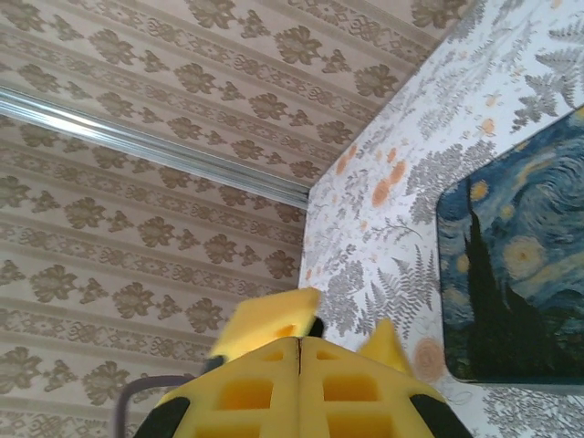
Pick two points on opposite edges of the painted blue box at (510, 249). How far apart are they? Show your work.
Actual size ~ 12.9 cm
Edge pixels: (510, 150), (510, 383)
Apparent size = 383 - 150 = 233 px
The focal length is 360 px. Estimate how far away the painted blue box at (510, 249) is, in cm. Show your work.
Depth = focal length * actual size / apparent size = 360 * 12.9 / 233 = 19.9 cm
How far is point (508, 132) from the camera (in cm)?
31.2
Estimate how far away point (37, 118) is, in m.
0.715
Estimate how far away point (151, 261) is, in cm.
70.4
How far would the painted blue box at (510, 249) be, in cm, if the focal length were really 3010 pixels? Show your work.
Depth = focal length * actual size / apparent size = 3010 * 12.9 / 233 = 166.6 cm
